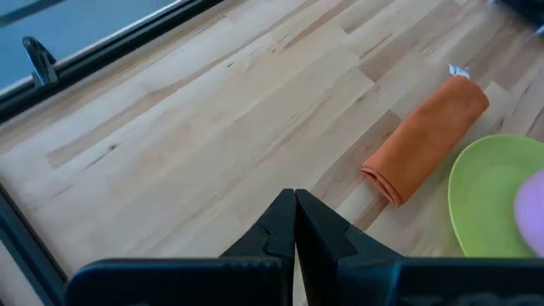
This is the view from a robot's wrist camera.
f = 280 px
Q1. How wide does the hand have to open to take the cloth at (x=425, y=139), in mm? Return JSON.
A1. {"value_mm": 76}

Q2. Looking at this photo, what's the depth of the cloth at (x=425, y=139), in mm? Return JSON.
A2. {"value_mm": 388}

